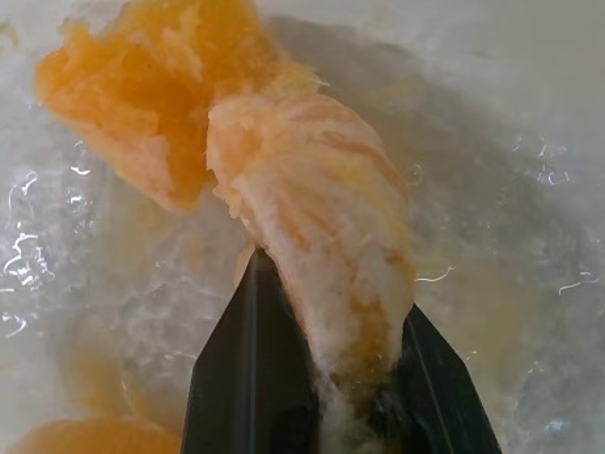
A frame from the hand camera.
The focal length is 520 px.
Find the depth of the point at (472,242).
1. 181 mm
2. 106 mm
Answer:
2. 106 mm
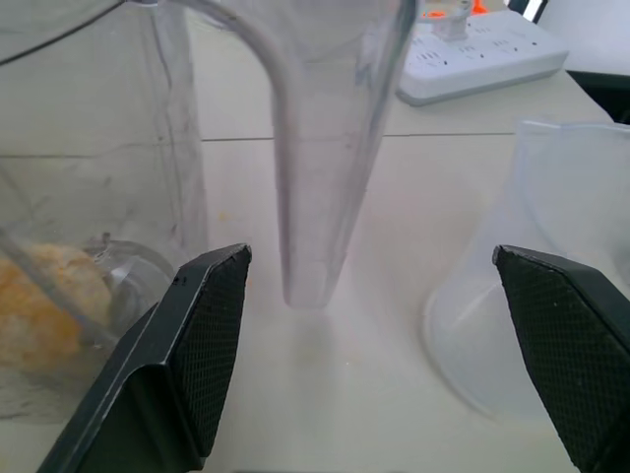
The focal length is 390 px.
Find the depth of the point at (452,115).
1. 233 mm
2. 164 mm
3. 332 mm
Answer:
3. 332 mm
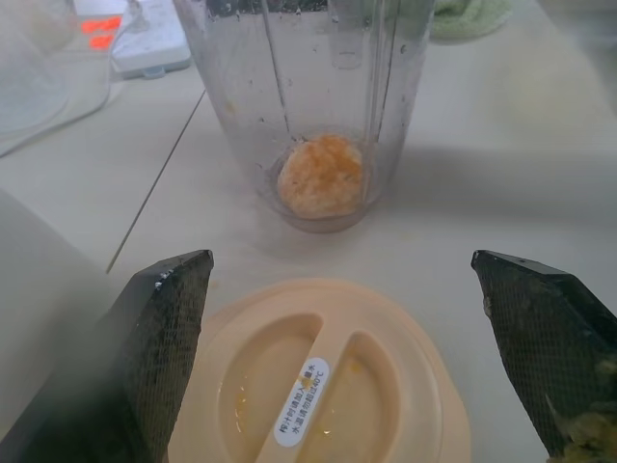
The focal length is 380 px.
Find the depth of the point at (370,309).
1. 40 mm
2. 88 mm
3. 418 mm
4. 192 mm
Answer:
4. 192 mm
